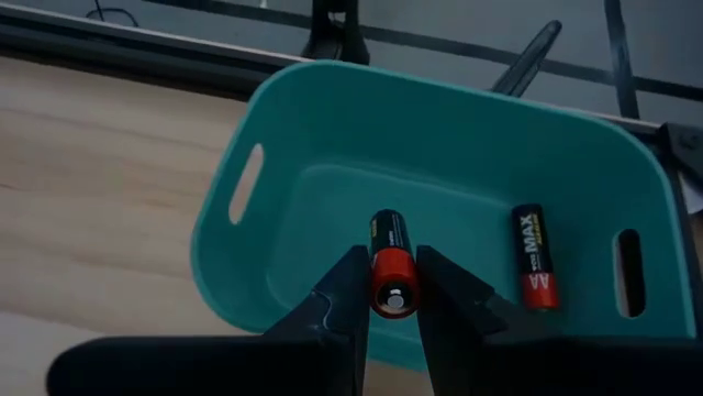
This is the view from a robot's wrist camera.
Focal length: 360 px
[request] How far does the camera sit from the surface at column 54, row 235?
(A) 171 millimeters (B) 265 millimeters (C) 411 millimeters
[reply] (A)
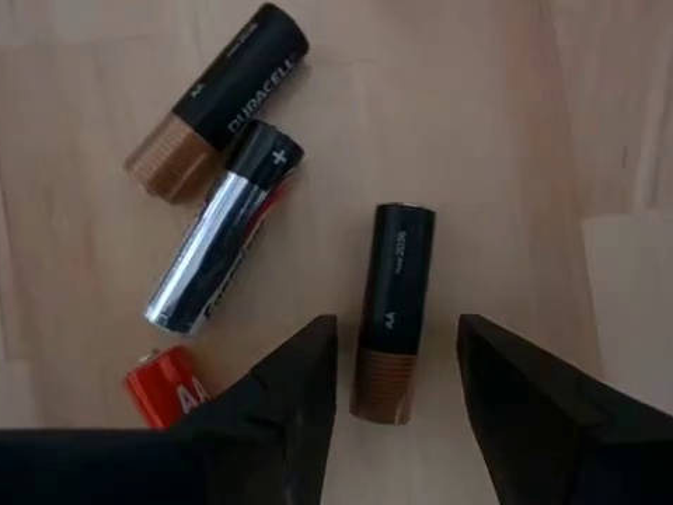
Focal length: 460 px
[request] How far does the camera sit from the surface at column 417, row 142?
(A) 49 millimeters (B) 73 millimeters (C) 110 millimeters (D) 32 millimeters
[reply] (C)
